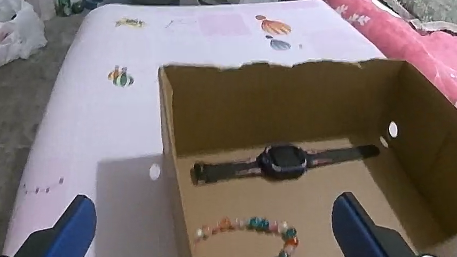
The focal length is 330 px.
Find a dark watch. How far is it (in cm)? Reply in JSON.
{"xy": [279, 163], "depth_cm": 34.7}
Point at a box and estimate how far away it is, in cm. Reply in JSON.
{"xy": [436, 185], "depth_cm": 31.4}
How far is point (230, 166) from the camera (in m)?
0.352
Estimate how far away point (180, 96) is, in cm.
32.0
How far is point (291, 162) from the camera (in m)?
0.348
